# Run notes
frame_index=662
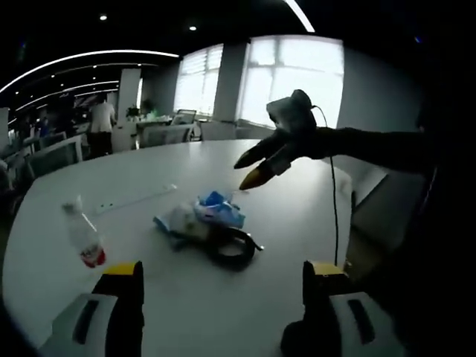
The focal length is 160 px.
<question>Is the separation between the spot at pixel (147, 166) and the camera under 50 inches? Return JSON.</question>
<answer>{"estimate": true}</answer>
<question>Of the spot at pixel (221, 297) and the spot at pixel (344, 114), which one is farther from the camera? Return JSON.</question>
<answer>{"estimate": "spot at pixel (344, 114)"}</answer>
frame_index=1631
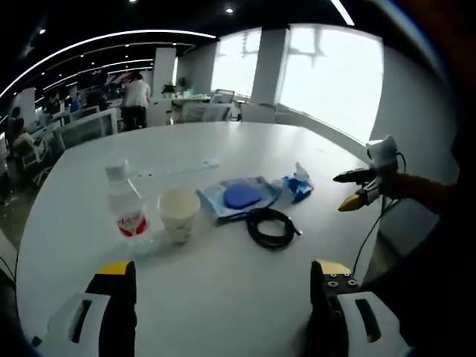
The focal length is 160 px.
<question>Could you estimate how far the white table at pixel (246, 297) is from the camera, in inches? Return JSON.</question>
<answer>{"estimate_in": 8}</answer>
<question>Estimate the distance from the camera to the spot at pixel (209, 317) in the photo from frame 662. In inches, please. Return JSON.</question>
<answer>{"estimate_in": 8}</answer>
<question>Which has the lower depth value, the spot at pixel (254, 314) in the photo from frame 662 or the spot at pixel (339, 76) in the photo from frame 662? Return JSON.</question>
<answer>{"estimate": "spot at pixel (254, 314) in the photo from frame 662"}</answer>
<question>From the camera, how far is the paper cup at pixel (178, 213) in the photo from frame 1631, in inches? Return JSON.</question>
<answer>{"estimate_in": 10}</answer>
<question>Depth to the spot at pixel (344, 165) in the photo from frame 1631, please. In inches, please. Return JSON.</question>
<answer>{"estimate_in": 27}</answer>
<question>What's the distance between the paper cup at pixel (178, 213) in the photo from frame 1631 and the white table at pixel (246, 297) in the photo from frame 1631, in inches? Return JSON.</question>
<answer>{"estimate_in": 7}</answer>
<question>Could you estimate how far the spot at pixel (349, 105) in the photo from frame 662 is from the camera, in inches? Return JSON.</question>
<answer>{"estimate_in": 53}</answer>
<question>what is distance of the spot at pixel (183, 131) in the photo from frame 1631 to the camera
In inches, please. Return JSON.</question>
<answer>{"estimate_in": 30}</answer>
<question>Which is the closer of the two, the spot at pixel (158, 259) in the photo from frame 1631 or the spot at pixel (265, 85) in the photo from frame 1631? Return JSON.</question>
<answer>{"estimate": "spot at pixel (158, 259) in the photo from frame 1631"}</answer>
